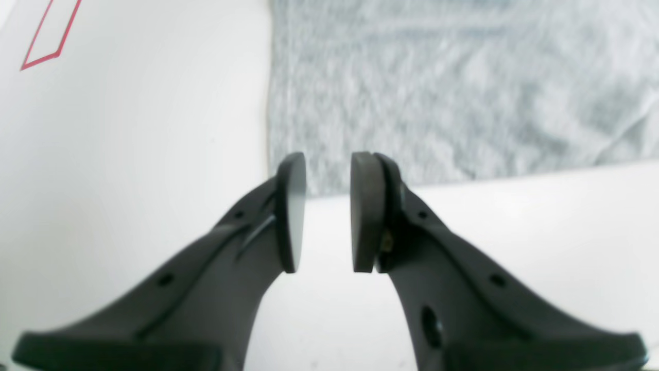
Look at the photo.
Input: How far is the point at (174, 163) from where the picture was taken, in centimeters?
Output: approx. 27.1 cm
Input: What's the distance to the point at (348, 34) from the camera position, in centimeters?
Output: approx. 28.1 cm
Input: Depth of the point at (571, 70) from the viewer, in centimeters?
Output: approx. 22.7 cm
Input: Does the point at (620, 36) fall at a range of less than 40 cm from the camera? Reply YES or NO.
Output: YES
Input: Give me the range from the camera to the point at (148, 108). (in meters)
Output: approx. 0.302 m
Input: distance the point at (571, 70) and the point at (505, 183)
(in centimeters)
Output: approx. 11.5 cm
